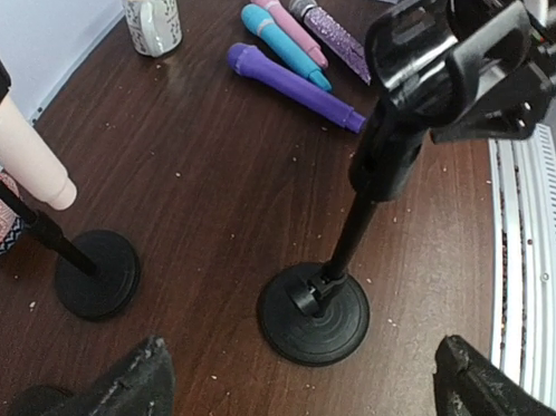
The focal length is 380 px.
Prompt: fingertips to the cream microphone, forward component along the tool axis only, in mm? Roughly is fine. Just the number.
Response: 92

Prompt: The cream microphone, left of the hand or right of it?
Response: left

Prompt: What's the vertical misalignment between the gripper heading and the cream microphone, seen in the wrist cam, in mm? Roughly is fine. Just the number. Positive means down.
Response: -35

